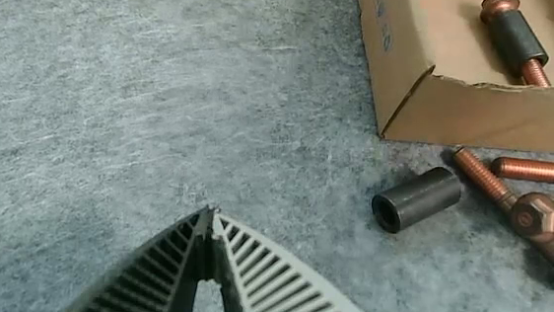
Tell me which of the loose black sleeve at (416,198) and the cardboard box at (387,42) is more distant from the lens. The cardboard box
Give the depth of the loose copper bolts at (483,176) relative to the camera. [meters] 0.203 m
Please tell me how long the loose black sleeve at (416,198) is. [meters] 0.039 m
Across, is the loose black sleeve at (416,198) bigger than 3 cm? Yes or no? No
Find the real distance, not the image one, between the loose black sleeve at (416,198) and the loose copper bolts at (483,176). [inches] 1.7 in
